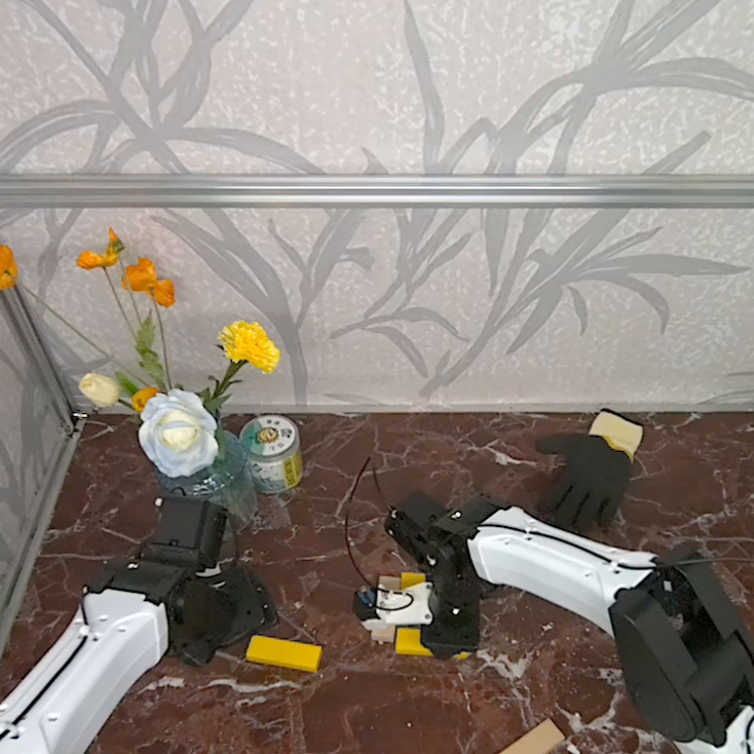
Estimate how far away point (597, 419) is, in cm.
120.6
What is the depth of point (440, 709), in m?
0.917
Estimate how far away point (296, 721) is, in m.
0.907
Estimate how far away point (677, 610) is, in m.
0.621
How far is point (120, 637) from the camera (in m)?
0.556
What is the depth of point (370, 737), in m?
0.900
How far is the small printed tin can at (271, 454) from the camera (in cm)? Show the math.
Edges: (271, 412), (271, 496)
True size ≈ 12.3 cm
Apparent size = 496 - 412 = 84 px
Focal length ≈ 760 px
Distance from the camera = focal length · true size / apparent size = 760 · 12.3 / 84 = 111.3 cm
